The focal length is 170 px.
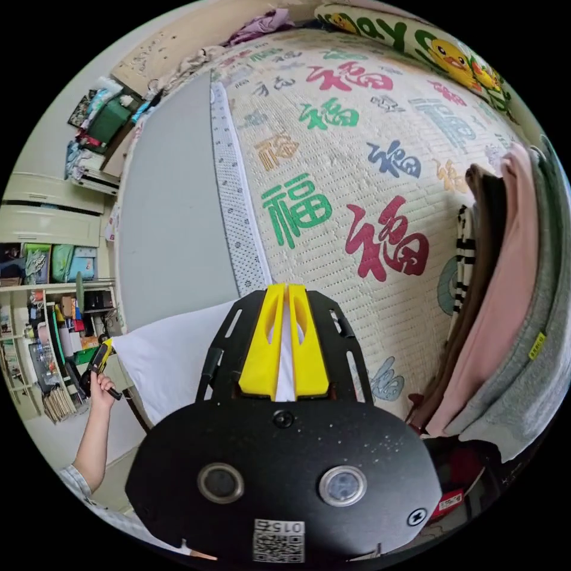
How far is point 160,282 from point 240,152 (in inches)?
15.81

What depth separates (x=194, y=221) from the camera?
1.164ft

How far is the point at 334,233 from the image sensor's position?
0.922ft

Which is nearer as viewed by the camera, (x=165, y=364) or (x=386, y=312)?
(x=386, y=312)

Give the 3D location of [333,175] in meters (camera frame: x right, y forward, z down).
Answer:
(0.091, 0.276, -0.211)

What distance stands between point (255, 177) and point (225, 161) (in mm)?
111

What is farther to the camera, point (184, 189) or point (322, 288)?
point (184, 189)

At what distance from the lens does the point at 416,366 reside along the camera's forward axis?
228 millimetres

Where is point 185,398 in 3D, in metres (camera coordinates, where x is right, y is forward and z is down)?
(-0.295, 0.376, 0.330)

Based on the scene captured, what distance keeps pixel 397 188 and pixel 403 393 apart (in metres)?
0.382

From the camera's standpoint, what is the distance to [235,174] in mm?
335

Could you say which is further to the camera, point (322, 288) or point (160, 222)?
point (160, 222)

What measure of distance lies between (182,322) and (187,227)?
23.6 cm

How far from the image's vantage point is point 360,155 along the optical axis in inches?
10.03

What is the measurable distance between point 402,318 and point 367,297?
7.3cm

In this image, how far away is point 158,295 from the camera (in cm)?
39.2

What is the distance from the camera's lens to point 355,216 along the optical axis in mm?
268

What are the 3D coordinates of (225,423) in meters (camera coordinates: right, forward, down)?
(-0.020, 0.041, 0.044)

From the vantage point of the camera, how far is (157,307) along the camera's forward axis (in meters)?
0.396

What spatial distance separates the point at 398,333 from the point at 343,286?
129 mm

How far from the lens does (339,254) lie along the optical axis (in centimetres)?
27.8
